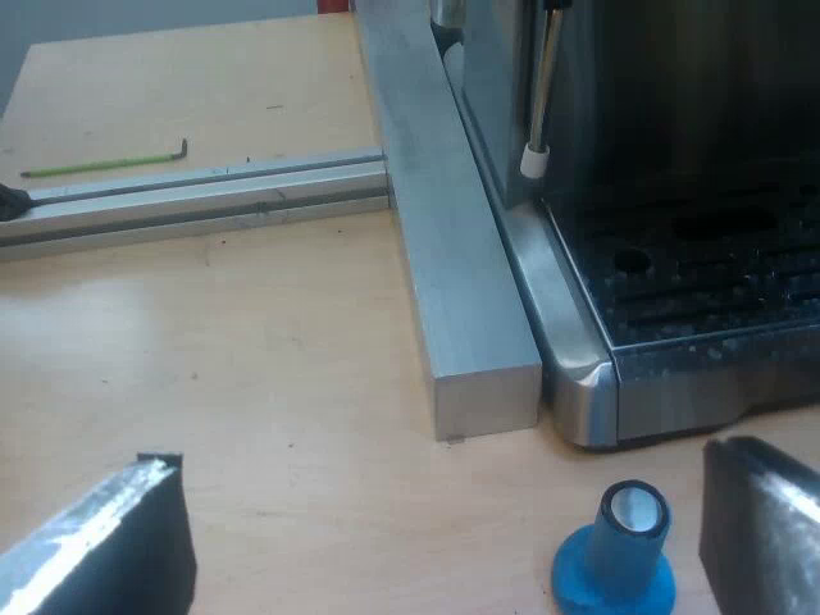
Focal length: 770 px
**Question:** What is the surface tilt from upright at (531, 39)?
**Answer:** Roughly 5 degrees

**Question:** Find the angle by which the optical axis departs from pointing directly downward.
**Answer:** Roughly 43 degrees

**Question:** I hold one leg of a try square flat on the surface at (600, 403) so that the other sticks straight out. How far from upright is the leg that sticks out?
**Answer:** Roughly 72 degrees

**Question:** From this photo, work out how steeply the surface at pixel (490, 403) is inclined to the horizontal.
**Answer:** Roughly 88 degrees

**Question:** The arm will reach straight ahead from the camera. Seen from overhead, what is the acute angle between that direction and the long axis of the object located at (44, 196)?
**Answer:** Roughly 84 degrees

